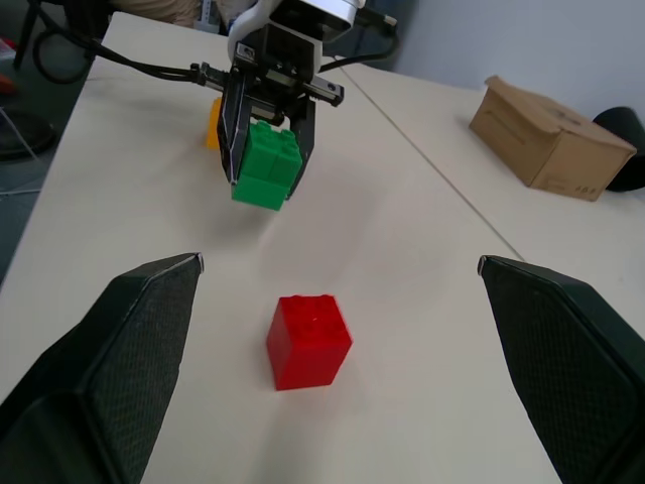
<question>What depth does the camera see the spot at x=242, y=233 at? In cm, please. Just the number.</question>
<answer>27.7</answer>
<question>The spot at x=361, y=396 — depth? In cm, please. Just the number.</question>
<answer>20.6</answer>
<question>how far away is the spot at x=273, y=463 from the camera in this shot
In cm, please. Just the number.</question>
<answer>17.0</answer>
<question>Tell me the distance from the camera to the spot at x=557, y=281. In cm, please. Just the number.</question>
<answer>7.3</answer>
<question>Please report the distance between the lens and the spot at x=202, y=232. In cm, please. Just the number.</question>
<answer>26.6</answer>
<question>The spot at x=361, y=396 to the spot at x=142, y=464, how far? In cm, please. Just the number.</question>
<answer>15.5</answer>
<question>Taking 10 centimeters as the threshold, is the spot at x=142, y=464 beyond it from the camera?</question>
<answer>no</answer>
<question>From the camera's point of view, is the spot at x=586, y=192 more than 100 centimeters away?</question>
<answer>no</answer>
